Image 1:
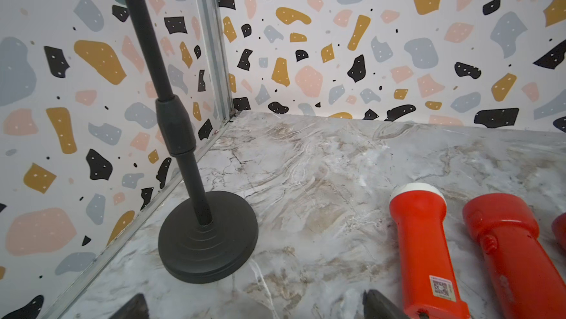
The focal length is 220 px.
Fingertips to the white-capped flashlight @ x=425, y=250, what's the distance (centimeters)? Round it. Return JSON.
{"value_cm": 17}
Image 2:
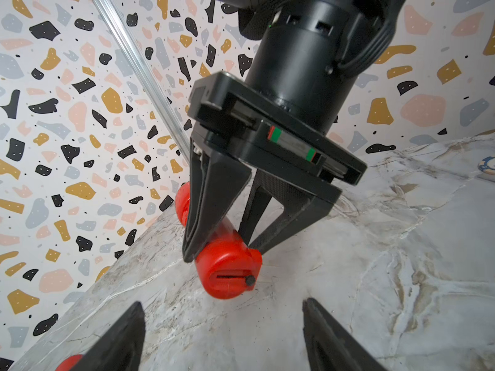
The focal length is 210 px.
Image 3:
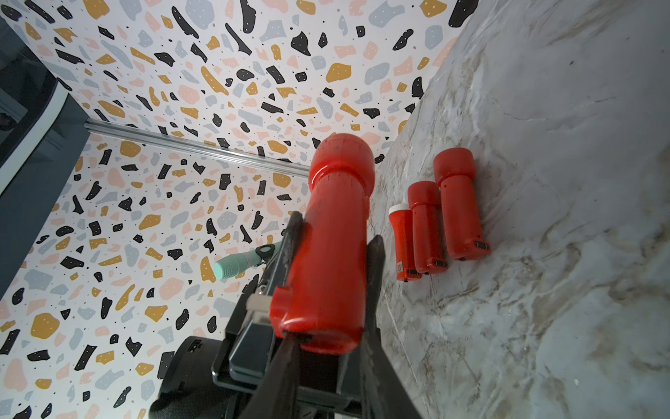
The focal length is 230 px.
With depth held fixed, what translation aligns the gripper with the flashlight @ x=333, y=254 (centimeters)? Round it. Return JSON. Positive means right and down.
{"right_cm": 0, "down_cm": -3}
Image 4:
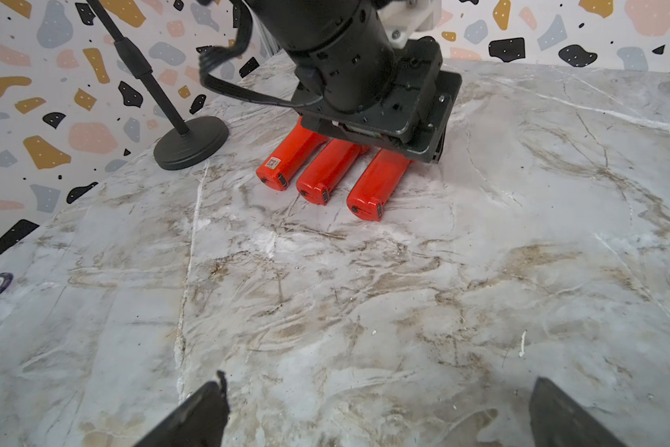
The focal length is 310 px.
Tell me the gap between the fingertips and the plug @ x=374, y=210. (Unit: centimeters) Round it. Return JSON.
{"value_cm": 22}
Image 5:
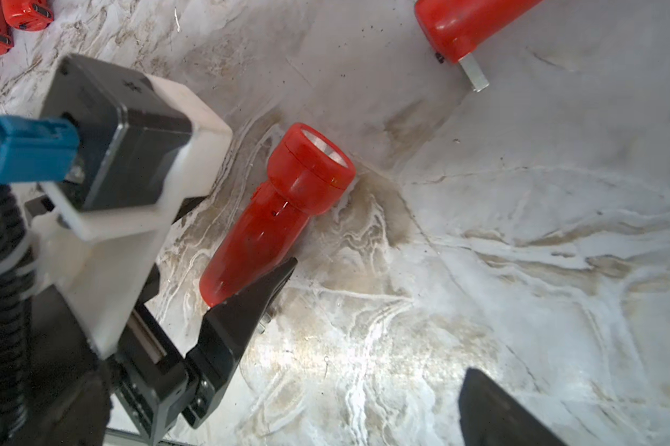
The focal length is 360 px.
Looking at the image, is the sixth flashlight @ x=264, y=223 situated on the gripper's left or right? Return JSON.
{"value": "left"}
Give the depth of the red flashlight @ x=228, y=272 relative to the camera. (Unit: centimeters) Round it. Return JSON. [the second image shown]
{"value_cm": 12}
